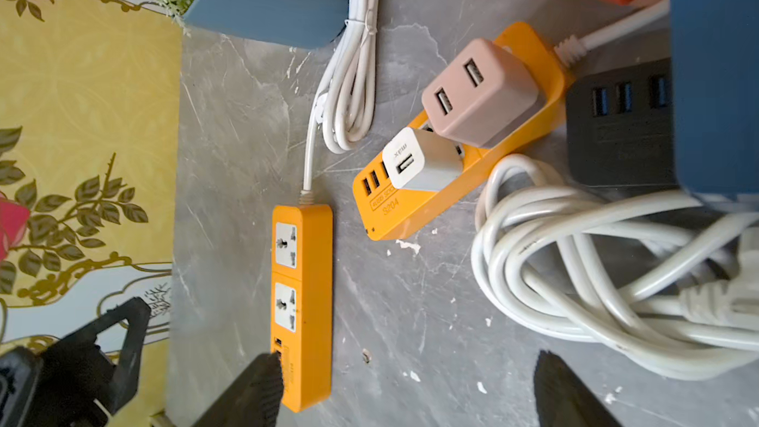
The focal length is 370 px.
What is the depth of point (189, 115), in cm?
59.1
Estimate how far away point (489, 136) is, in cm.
19.0
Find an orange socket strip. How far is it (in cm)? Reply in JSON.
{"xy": [397, 211], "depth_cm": 24.0}
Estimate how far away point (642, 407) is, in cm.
17.4
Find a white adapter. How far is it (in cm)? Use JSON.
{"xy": [419, 154], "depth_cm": 19.2}
